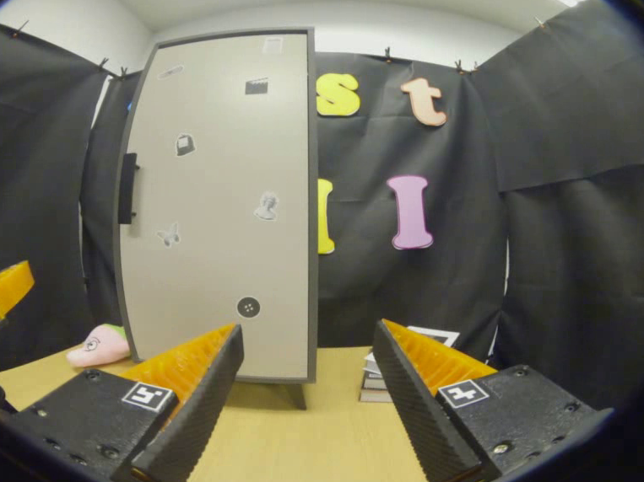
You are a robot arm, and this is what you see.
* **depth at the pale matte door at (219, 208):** 17.0 inches
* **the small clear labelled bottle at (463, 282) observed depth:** Not visible
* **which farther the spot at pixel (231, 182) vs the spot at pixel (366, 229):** The spot at pixel (366, 229)
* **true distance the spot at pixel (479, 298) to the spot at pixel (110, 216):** 63.9 inches
